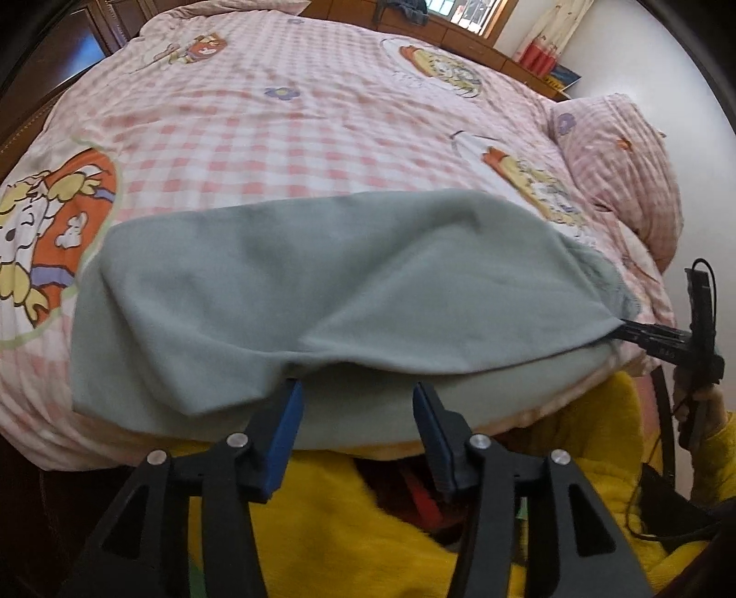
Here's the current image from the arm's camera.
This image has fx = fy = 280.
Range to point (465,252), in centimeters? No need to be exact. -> Point (465,252) lies at roughly 22 cm from the camera.
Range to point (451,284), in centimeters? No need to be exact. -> Point (451,284) lies at roughly 20 cm from the camera.
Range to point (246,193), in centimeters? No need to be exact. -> Point (246,193) lies at roughly 20 cm from the camera.
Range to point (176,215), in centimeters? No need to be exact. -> Point (176,215) lies at roughly 15 cm from the camera.
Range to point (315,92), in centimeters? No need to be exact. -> Point (315,92) lies at roughly 34 cm from the camera.
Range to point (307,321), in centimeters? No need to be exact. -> Point (307,321) lies at roughly 15 cm from the camera.
